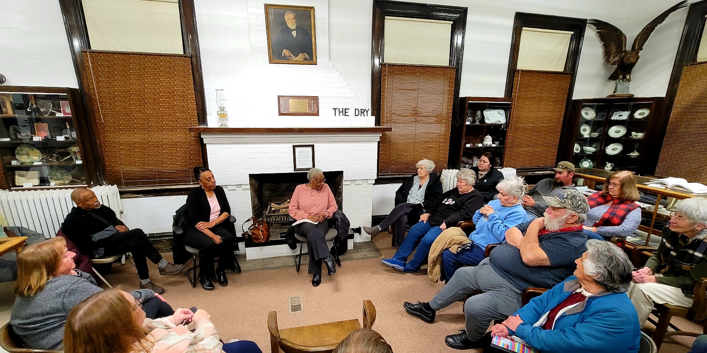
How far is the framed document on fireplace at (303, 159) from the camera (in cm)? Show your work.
Edge pixels: (303, 144), (303, 170)
Actual size ≈ 31.3 cm
Apparent size = 170 - 144 = 26 px
Focal length ≈ 270 px
Depth = focal length · actual size / apparent size = 270 · 31.3 / 26 = 325.0 cm
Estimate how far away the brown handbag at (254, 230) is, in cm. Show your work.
Edge pixels: (241, 229), (269, 229)
Actual size ≈ 31.8 cm
Apparent size = 269 - 241 = 28 px
Depth = focal length · actual size / apparent size = 270 · 31.8 / 28 = 306.6 cm
